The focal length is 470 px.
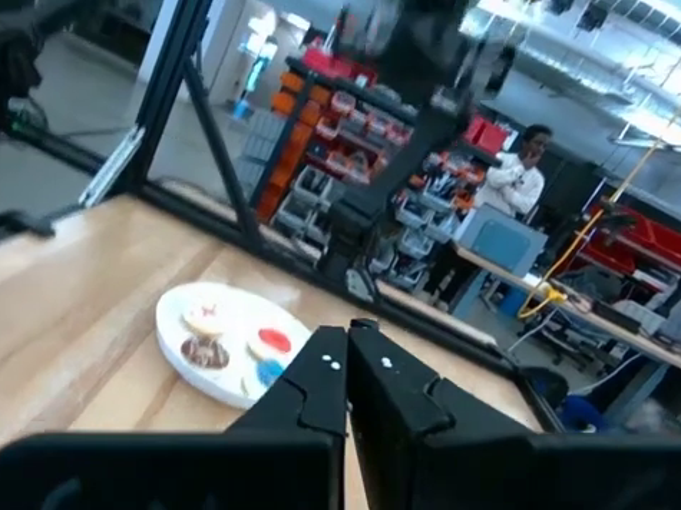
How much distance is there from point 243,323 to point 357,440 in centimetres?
43.9

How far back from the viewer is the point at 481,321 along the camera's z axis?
3379mm

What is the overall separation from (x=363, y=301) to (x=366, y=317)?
0.030 m

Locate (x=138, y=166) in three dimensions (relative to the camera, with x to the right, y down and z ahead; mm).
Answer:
(-313, -136, 690)

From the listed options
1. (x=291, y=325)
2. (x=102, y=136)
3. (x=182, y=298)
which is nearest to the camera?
(x=182, y=298)

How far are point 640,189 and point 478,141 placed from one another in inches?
133.97

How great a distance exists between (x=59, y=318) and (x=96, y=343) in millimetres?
42

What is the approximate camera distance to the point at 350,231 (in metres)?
0.736

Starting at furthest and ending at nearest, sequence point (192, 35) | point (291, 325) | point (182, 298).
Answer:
point (192, 35) → point (291, 325) → point (182, 298)

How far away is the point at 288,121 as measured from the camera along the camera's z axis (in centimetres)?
243.4

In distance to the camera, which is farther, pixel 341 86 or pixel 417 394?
pixel 341 86

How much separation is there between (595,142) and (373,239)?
4.680m

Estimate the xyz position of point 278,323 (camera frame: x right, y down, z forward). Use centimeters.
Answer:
(-7.4, 8.1, 54.5)

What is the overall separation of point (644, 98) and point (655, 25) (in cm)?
61.9

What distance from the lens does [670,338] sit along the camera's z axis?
2809mm

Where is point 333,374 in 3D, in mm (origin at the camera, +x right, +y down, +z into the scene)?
(-1, 20, 76)

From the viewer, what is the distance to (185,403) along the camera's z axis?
14.84 inches

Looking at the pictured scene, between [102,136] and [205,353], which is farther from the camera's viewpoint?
[102,136]

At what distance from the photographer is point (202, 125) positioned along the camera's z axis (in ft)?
2.224

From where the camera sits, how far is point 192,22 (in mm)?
629

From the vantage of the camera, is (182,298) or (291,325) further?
(291,325)

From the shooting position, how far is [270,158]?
246.7cm

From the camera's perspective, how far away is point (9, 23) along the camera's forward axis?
0.640 metres
